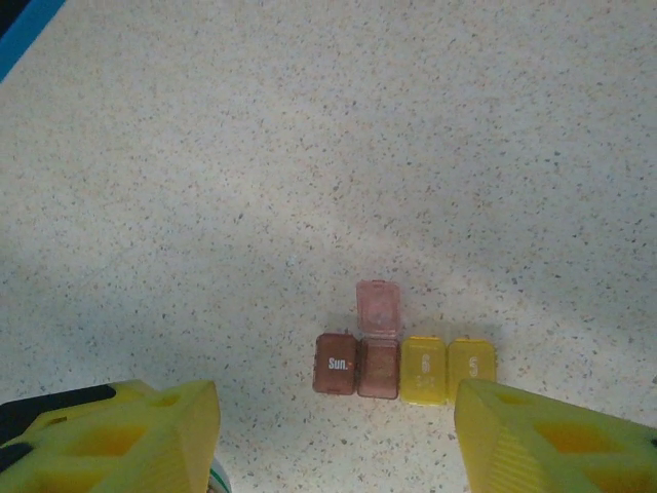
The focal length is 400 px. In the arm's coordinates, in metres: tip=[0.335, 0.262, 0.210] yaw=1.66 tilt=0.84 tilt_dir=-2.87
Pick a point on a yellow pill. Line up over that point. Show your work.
Yellow pill: at (423, 384)
Where the gripper would land: (393, 401)
Offset right in the picture: about 0.019 m
Offset up in the picture: about 0.009 m
Picture right, in the arm's axes = (cos(yaw), sin(yaw)) = (cos(1.66), sin(1.66)) = (-0.089, 0.996)
Picture up, in the arm's axes = (-sin(yaw), cos(yaw)) = (-0.996, -0.089)
Move = offset right * picture right + offset up * picture up = 0.019 * (-0.089, 0.996) + 0.009 * (-0.996, -0.089) = (-0.011, 0.018) m
Target = tip + move = (0.335, 0.262) + (-0.011, 0.018) = (0.324, 0.280) m
Length of the move = sqrt((-0.011)^2 + 0.018^2) = 0.021 m
Lined up before the move (within 0.02 m)? 0.021 >= 0.02, so no
